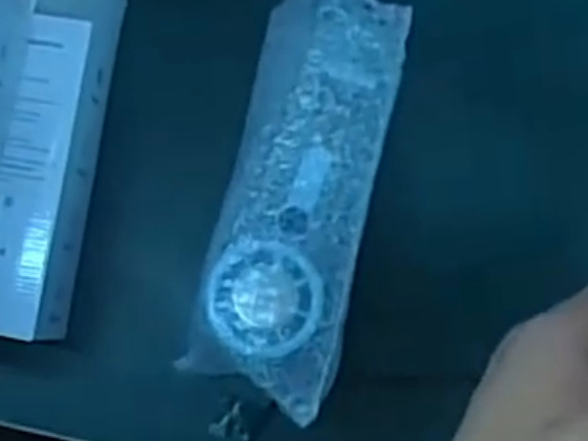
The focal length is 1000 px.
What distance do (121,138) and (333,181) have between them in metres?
0.150

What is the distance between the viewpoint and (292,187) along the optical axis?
1.613 feet

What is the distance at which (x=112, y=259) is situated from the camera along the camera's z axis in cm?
58.2

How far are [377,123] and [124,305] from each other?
7.54 inches

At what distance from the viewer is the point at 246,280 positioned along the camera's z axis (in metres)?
0.489

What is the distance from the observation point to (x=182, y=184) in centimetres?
60.4

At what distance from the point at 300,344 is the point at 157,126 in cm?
17.6

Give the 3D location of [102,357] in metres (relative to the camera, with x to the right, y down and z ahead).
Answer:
(-0.111, 0.080, 0.578)

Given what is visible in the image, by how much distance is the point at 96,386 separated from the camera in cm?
57.7

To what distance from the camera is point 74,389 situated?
57.3cm

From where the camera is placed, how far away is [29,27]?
1.613 ft

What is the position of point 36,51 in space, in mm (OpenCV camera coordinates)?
(-129, -85, 496)

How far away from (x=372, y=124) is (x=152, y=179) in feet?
0.514

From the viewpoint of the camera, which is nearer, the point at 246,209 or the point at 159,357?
the point at 246,209

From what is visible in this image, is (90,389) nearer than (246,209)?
No

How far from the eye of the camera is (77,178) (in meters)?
0.516

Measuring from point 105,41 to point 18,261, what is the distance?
132mm

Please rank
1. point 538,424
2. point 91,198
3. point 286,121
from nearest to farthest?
point 538,424 < point 286,121 < point 91,198

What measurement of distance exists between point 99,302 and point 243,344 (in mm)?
128

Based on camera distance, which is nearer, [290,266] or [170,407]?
[290,266]

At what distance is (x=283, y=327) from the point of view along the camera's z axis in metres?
0.489

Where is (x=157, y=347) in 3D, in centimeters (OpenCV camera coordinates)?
(-8.2, 7.6, 59.6)

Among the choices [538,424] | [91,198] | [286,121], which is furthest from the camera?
[91,198]
